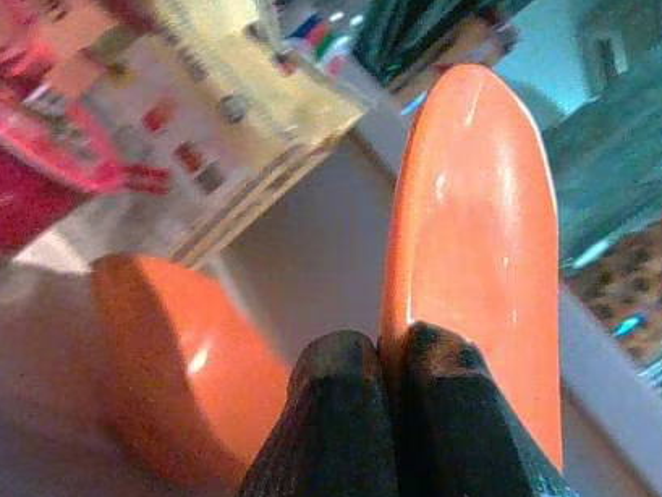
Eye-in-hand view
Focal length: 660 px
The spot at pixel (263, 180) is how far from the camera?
43.8 cm

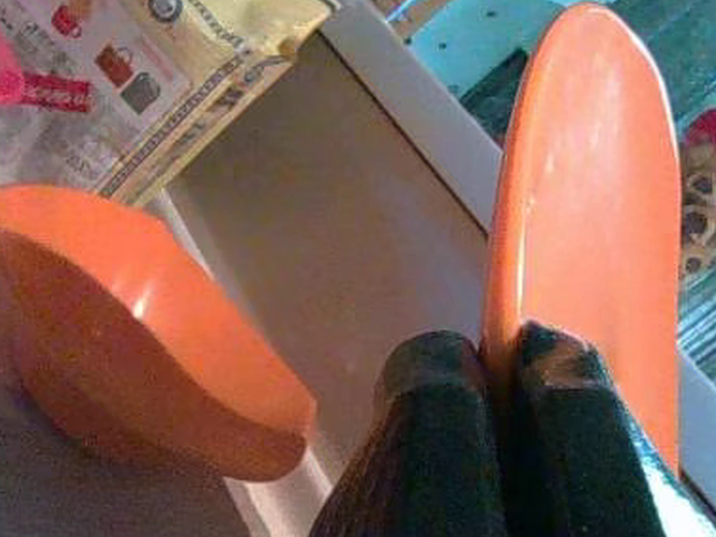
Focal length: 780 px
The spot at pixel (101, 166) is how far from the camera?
44.4 cm

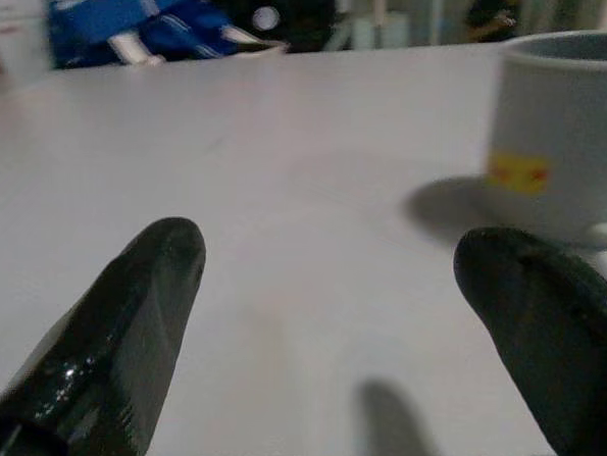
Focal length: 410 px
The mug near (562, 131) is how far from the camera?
17.0 cm

